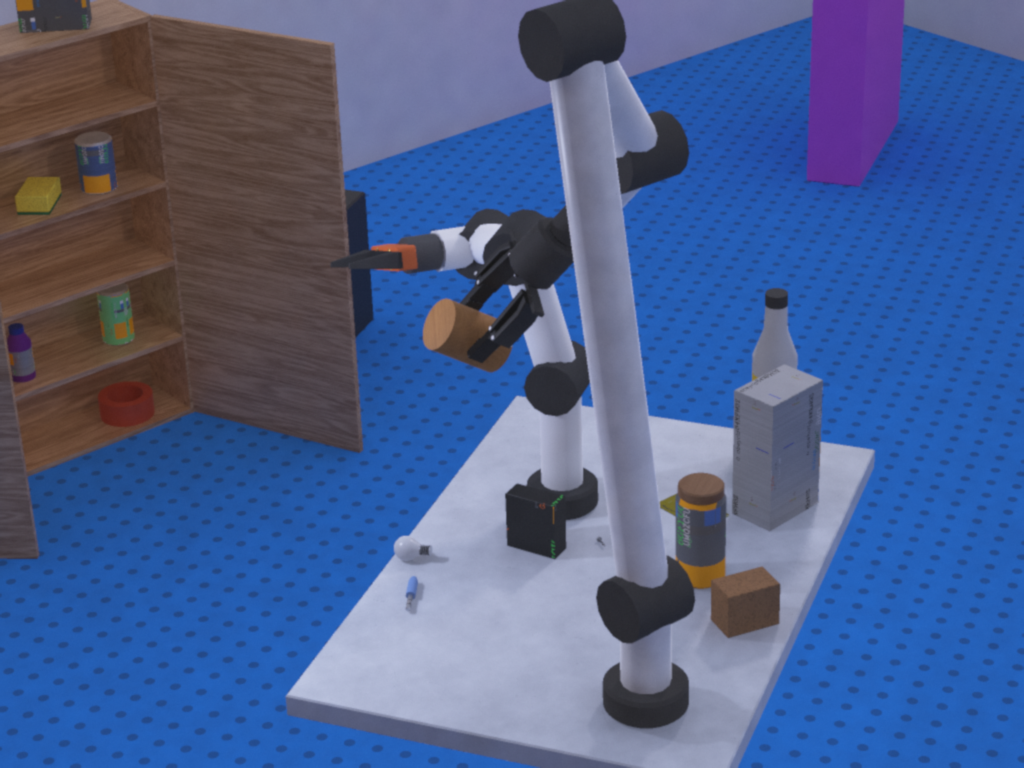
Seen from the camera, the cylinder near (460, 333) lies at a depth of 256 cm.
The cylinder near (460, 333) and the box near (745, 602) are 47 cm apart.
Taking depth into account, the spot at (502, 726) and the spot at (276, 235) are 211 cm apart.
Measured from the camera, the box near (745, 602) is 264 cm away.
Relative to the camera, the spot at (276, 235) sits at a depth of 446 cm.
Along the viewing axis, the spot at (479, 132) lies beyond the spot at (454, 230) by 321 cm.
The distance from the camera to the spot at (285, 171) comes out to 437 cm.
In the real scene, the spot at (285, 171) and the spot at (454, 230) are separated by 149 cm, point to point.
